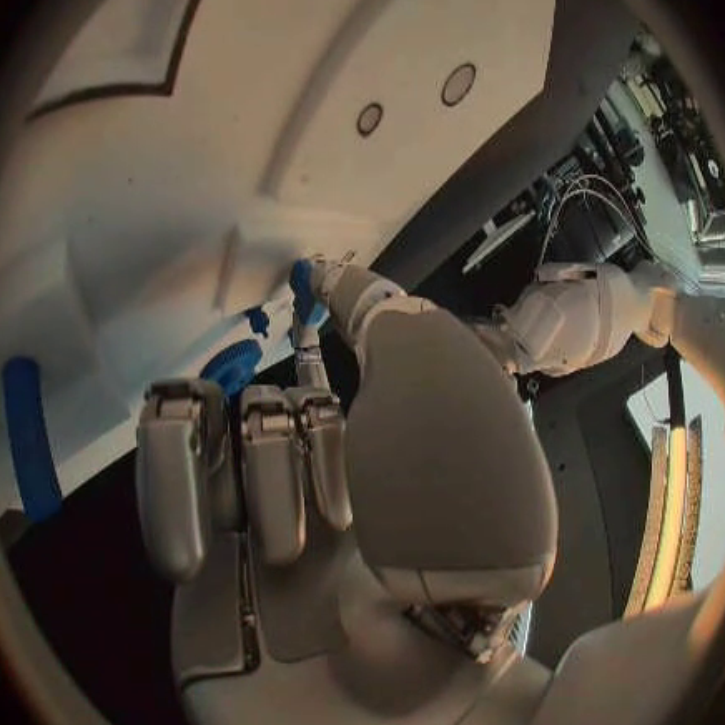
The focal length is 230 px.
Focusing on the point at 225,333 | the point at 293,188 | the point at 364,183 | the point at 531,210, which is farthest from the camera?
the point at 531,210

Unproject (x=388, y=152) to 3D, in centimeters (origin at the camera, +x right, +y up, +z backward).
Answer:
(1.3, 8.4, -9.3)

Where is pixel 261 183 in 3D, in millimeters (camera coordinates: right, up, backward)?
(-40, 56, -73)

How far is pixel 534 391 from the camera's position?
2.389 meters

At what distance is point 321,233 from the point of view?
0.122 metres

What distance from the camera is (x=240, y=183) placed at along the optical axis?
66mm

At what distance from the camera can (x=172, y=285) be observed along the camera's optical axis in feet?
0.248

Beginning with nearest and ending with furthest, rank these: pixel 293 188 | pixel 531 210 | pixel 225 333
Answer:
pixel 293 188
pixel 225 333
pixel 531 210

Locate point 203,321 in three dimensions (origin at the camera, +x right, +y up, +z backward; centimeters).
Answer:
(-9.6, 2.0, -11.5)

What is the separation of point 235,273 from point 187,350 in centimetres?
6.7

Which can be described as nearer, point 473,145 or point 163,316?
point 163,316

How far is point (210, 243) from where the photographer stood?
0.253ft

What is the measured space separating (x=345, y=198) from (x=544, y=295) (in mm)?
207

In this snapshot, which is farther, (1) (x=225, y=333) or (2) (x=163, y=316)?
(1) (x=225, y=333)

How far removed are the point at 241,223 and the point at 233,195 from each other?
0.015 meters

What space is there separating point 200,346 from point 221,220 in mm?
90

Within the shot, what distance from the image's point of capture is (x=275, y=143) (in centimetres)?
6.2

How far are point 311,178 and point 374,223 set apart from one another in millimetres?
82

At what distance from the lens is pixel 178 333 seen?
10.3 centimetres

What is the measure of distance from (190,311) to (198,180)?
67mm

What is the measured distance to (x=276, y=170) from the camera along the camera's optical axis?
0.069 metres

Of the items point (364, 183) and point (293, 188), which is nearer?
point (293, 188)

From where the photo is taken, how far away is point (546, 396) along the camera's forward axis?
2.285 meters
